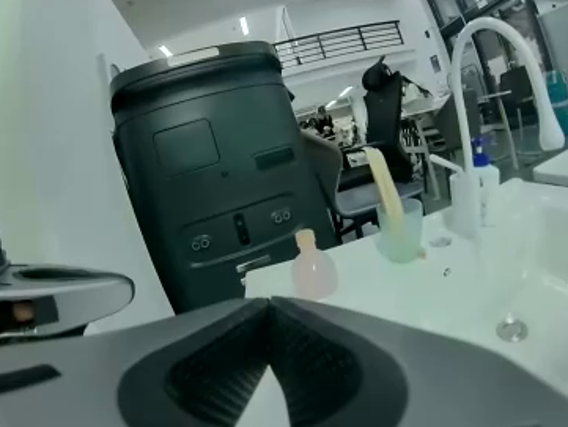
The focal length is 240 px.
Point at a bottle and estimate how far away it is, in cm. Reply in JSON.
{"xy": [313, 268], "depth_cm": 35.5}
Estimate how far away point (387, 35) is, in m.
4.98
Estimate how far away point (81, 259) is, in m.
0.32
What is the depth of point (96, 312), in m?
0.12
